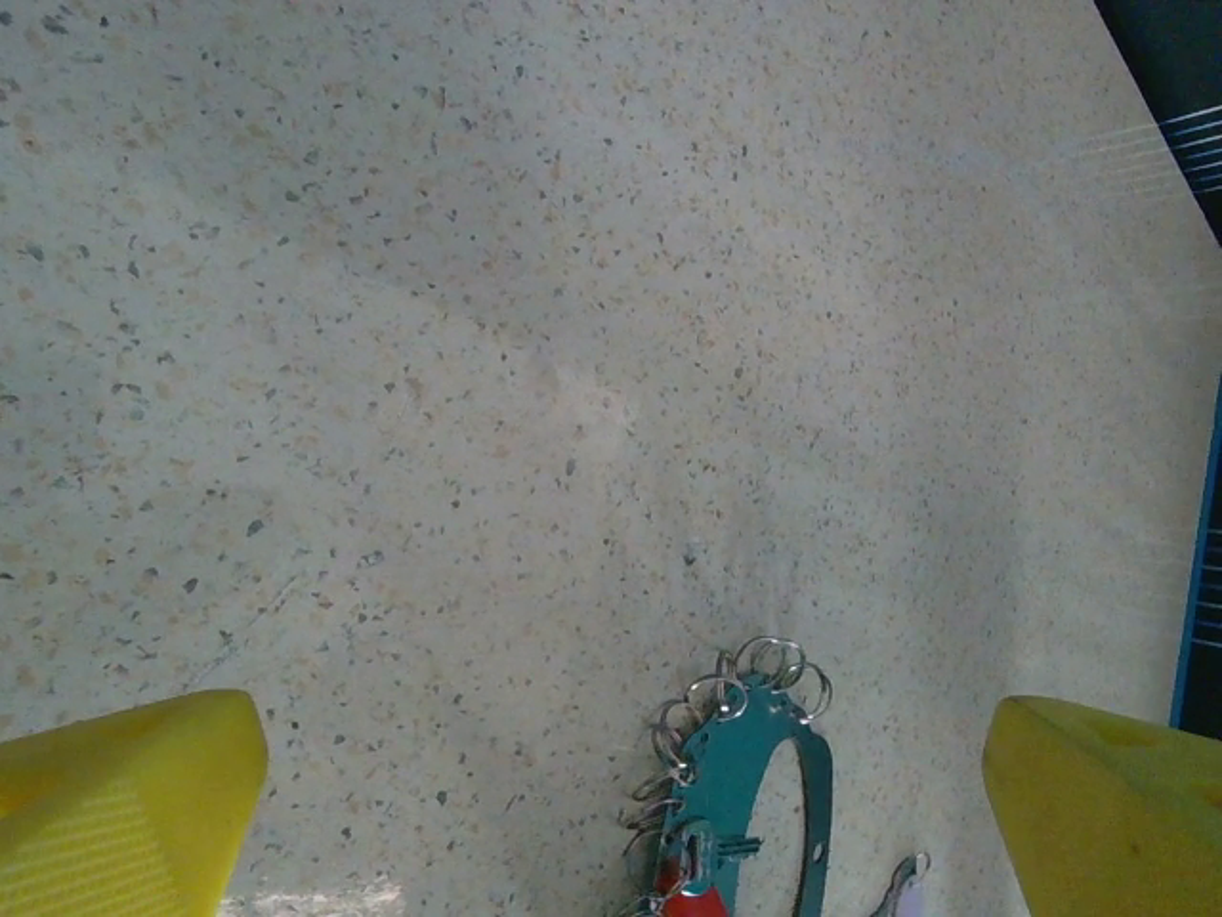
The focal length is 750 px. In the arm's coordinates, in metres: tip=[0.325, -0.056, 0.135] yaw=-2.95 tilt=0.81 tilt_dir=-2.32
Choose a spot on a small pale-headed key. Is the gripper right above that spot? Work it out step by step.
Small pale-headed key: pixel (902, 885)
Going straight down, the gripper lands at: (305, 578)
Gap right in the image ≈ 0.292 m
Gap up in the image ≈ -0.193 m
Image right, in the arm's axes = (cos(yaw), sin(yaw)) = (cos(-2.95), sin(-2.95)) = (-0.982, -0.190)
Image up, in the arm's axes = (-sin(yaw), cos(yaw)) = (0.190, -0.982)
Move = gap right * image right + gap up * image up = 0.292 * (-0.982, -0.190) + (-0.193) * (0.190, -0.982) = (-0.323, 0.134) m
Target = tip + move = (0.325, -0.056) + (-0.323, 0.134) = (0.002, 0.078) m
Length of the move = sqrt((-0.323)^2 + 0.134^2) = 0.350 m
Lined up (within 0.02 m)? 0.350 >= 0.02, so no
